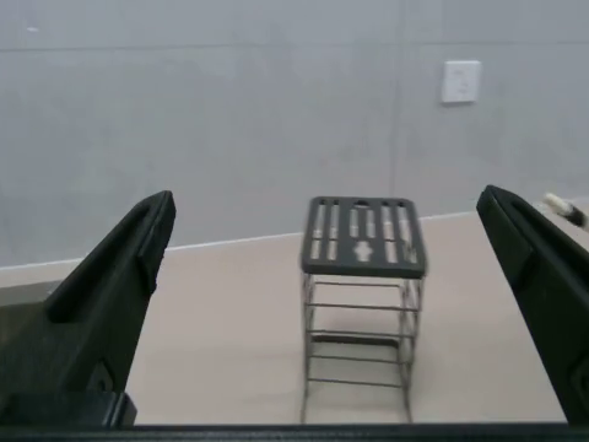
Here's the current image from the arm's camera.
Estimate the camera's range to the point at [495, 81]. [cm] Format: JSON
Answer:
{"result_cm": 87.4}
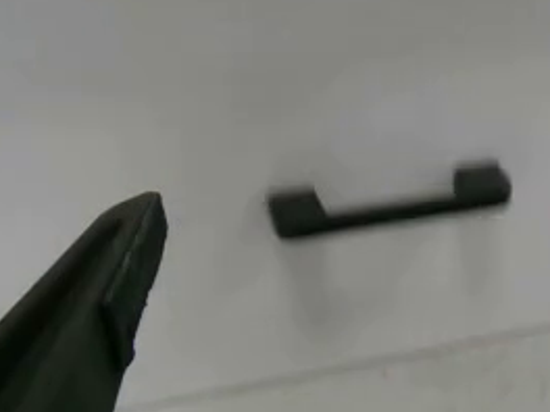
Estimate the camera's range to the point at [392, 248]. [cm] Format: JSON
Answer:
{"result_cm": 28.8}
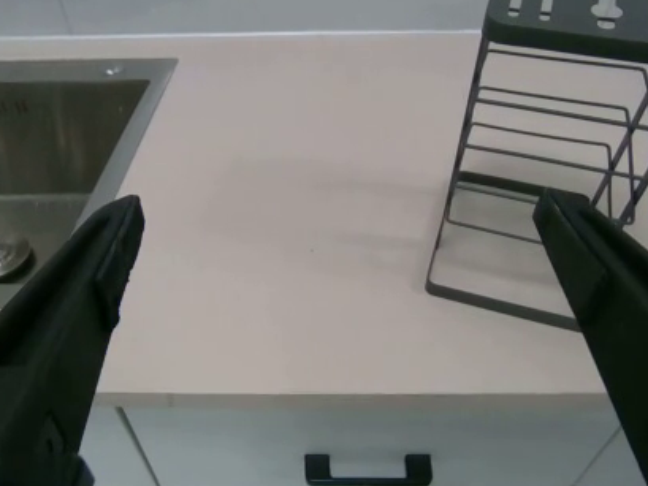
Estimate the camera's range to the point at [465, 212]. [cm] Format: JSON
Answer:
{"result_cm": 45.0}
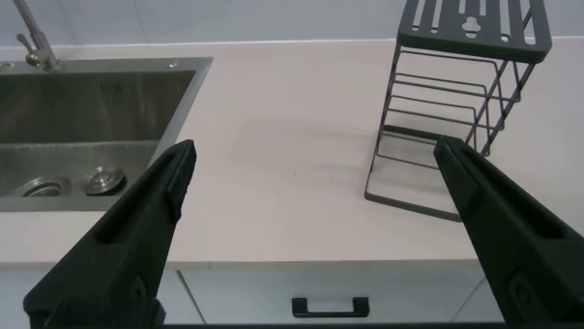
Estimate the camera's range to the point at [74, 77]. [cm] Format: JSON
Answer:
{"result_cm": 64.7}
